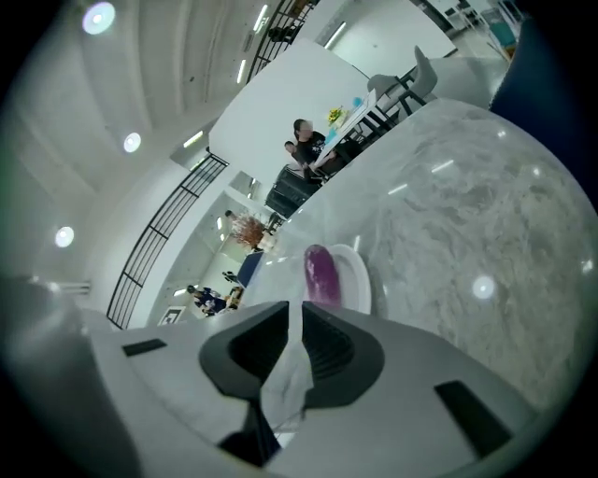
Is the eggplant at pixel (322,273) farther from the camera than the surface at (261,139), or is it the other way around? surface at (261,139)
Quick one: depth of the surface at (350,218), in centimetres? 26.7
Along the viewing direction, how far away is the surface at (334,221), in centimetres? 31.8
Tell me how far into the scene the surface at (290,234) sits, measured from the camera. Use centimetres. 62.6
Which is closest to the camera between the surface at (239,121) and the surface at (206,156)? surface at (239,121)
How far does the camera sit from the surface at (410,282), in centimetres? 11.2
How far is it from the eggplant at pixel (322,273) over to the surface at (334,221), in centimetres? 16.0
